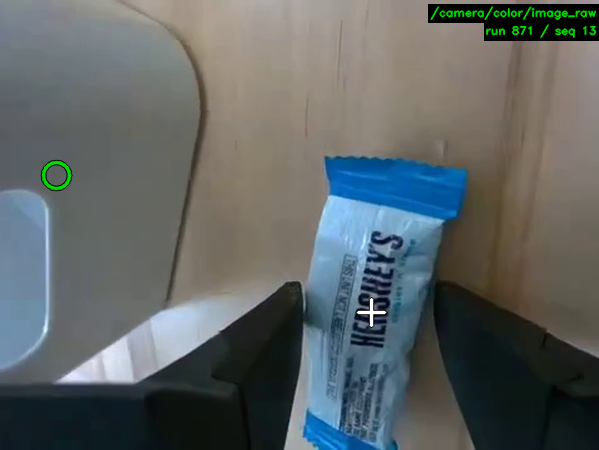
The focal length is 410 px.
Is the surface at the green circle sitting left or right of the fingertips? Left
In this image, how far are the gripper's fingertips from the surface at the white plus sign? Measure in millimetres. About 10mm
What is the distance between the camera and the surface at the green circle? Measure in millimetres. About 98mm
